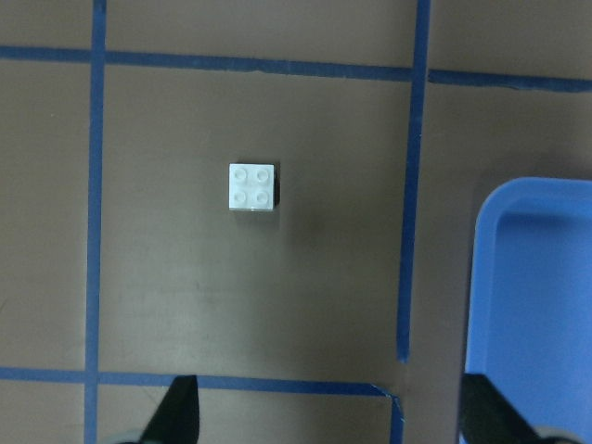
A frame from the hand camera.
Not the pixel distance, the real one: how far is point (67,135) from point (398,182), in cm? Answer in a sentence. Measured in 3D, the distance from point (67,135) to point (398,182) is 25.3 centimeters.
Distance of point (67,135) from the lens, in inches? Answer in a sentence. The depth of point (67,135) is 12.8 inches.
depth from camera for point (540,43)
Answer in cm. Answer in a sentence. In this image, the depth of point (540,43) is roughly 32.2 centimeters.
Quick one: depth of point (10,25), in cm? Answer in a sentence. Point (10,25) sits 31.9 centimeters from the camera.
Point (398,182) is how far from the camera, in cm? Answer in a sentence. The distance between the lens and point (398,182) is 32.8 centimeters.
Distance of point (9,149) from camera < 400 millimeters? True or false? true
